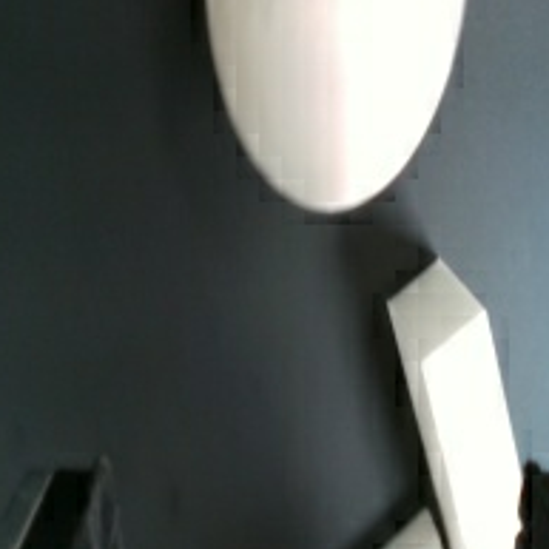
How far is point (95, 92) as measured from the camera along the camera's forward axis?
5.40 inches

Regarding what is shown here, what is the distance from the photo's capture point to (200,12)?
0.444ft

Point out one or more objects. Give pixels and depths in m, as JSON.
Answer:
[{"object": "bulb", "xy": [334, 66], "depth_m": 0.092}]

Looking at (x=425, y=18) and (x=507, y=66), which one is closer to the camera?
(x=425, y=18)

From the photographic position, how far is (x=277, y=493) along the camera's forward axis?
0.552 feet

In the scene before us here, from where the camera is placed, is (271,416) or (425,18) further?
(271,416)

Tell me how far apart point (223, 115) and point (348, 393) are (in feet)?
0.23

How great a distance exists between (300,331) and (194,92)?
57mm

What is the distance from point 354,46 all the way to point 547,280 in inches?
4.50

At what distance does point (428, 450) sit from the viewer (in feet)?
0.51

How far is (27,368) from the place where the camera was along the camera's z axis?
151 millimetres

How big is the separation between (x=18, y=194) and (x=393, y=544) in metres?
0.15

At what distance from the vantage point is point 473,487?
0.450 feet

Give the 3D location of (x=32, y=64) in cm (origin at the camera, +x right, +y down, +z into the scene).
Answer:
(-7.1, -3.5, 13.4)

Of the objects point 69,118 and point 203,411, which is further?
point 203,411

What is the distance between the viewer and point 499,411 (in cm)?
13.3

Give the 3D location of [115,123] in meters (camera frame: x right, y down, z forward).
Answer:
(-0.049, -0.026, 0.139)

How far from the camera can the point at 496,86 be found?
0.484ft
